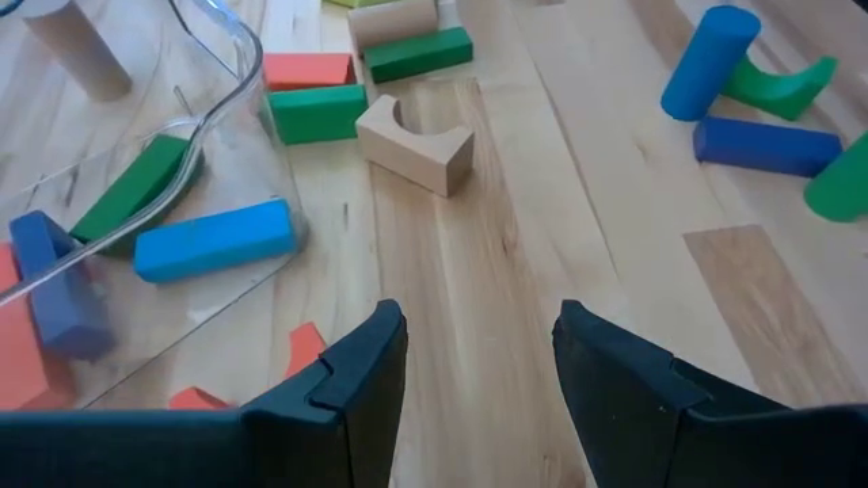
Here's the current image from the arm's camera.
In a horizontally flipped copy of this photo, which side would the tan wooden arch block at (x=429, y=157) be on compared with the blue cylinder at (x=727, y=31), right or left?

right

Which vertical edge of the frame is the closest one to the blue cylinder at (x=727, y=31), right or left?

right

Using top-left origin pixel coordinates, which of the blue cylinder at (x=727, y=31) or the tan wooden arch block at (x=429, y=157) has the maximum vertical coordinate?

the tan wooden arch block

